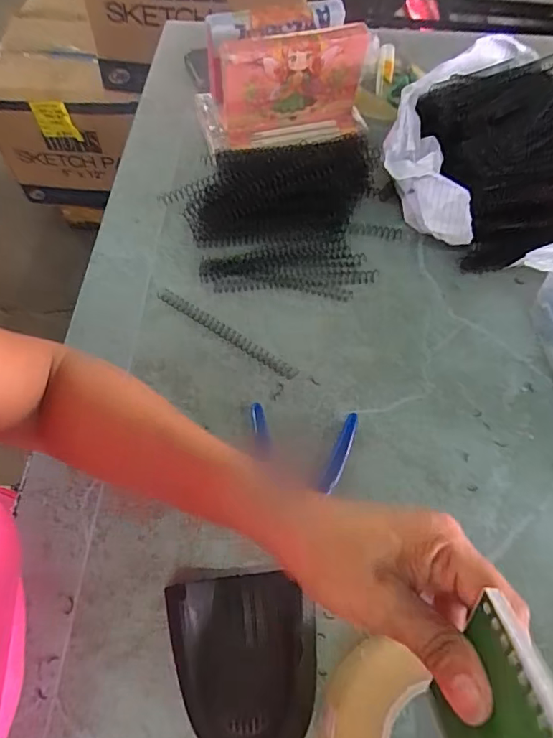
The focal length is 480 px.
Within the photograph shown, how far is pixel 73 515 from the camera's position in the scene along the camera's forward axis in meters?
0.357

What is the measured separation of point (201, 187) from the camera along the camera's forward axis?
1.616 ft

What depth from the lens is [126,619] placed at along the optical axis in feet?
1.070

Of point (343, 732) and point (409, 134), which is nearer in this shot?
point (343, 732)

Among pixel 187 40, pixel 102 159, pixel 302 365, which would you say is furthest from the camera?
pixel 102 159

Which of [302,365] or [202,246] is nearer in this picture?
[302,365]

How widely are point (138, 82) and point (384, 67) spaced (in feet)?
2.739

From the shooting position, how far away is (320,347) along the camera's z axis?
450 millimetres

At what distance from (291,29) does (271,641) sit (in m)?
0.609

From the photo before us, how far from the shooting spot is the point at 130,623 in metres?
0.325

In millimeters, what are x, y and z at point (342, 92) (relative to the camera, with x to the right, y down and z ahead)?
(73, -319, 564)

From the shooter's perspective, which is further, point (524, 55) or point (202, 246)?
point (524, 55)

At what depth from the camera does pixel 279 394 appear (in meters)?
0.422

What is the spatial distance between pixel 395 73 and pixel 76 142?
3.410 feet

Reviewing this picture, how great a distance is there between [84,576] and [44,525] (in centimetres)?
5.0

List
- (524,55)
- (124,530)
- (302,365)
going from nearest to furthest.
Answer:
1. (124,530)
2. (302,365)
3. (524,55)

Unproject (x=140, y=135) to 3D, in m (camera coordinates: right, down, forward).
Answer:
(-0.169, -0.287, 0.575)

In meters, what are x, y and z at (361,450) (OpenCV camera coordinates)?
(0.067, 0.067, 0.402)

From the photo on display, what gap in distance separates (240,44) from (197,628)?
549 millimetres

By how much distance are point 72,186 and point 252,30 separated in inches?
46.51

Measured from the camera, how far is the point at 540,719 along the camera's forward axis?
0.162 metres

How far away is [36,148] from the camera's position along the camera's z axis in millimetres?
1417

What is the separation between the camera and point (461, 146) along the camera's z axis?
46.3 cm
